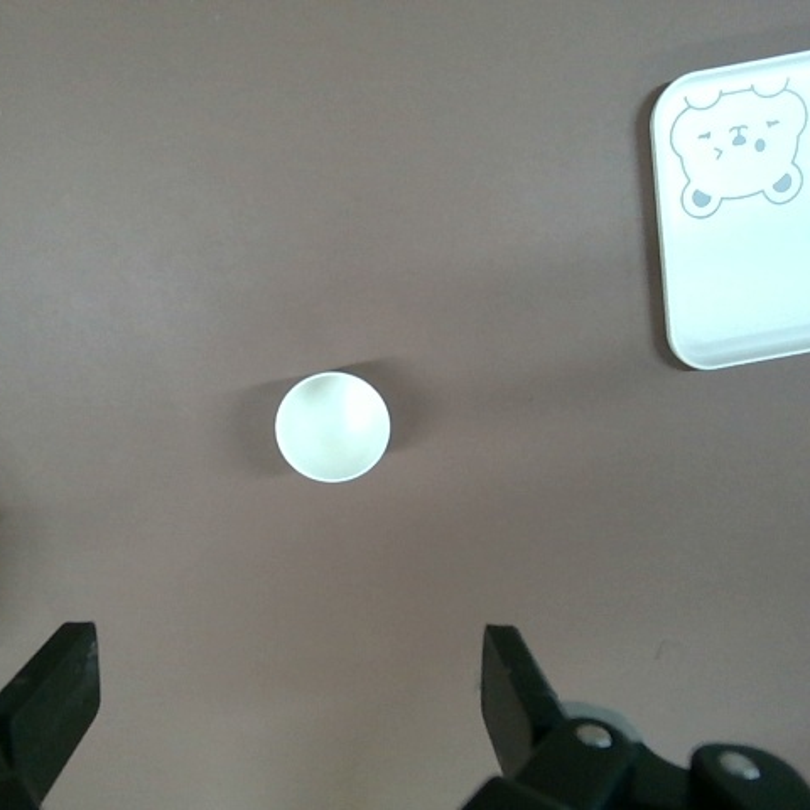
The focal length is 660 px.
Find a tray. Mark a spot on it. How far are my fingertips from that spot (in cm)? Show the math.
Where the fingertips would meet: pixel (290, 659), depth ≈ 16.4 cm
Tray: pixel (758, 142), depth ≈ 49.0 cm
Forward = object depth - fingertip depth = 49.0 - 16.4 = 32.6 cm
Right of the fingertips ≈ 33.4 cm
Down from the fingertips ≈ -26.6 cm
Total distance = sqrt(forward^2 + right^2 + down^2) = sqrt(32.6^2 + 33.4^2 + (-26.6)^2) = 53.7 cm
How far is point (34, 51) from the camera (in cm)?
47.6
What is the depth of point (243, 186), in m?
0.49
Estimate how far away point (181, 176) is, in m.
0.49
